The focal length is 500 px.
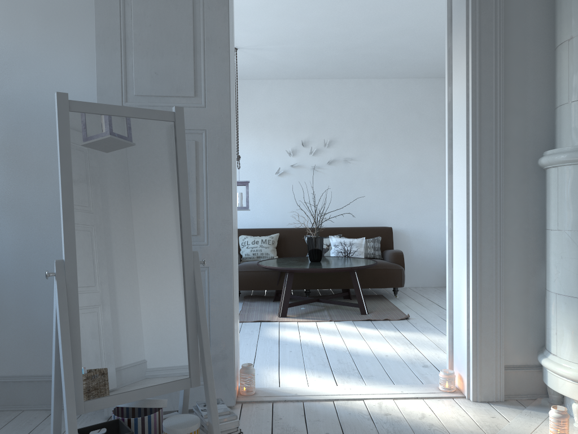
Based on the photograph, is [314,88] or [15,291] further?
[314,88]

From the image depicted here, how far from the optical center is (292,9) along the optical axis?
4.36 m

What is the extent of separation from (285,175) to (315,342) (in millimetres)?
3147

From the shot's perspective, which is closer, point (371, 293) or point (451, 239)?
point (451, 239)

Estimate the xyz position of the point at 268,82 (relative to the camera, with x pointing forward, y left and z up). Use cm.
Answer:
(666, 27, 191)

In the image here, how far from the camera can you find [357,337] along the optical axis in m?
4.18

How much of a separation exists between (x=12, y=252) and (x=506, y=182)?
2727mm

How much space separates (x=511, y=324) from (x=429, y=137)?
436cm

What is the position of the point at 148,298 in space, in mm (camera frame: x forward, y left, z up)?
(1930, 541, -277)

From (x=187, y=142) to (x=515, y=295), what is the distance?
77.7 inches

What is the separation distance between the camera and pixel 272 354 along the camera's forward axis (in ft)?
12.1

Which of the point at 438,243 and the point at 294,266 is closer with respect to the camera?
the point at 294,266

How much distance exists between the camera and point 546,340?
2616 mm

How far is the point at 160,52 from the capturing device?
2.56 meters

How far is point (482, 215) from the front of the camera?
8.90ft

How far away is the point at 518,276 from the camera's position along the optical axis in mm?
2781

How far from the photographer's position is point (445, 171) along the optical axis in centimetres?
675

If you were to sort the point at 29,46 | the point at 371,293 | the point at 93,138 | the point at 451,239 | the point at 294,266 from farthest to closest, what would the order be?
1. the point at 371,293
2. the point at 294,266
3. the point at 451,239
4. the point at 29,46
5. the point at 93,138

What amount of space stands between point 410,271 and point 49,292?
502 centimetres

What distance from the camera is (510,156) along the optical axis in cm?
276

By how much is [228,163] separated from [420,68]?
14.5 feet

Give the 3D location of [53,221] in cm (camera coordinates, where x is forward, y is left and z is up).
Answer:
(272, 128, 3)

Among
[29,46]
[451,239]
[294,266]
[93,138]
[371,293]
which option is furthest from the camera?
[371,293]
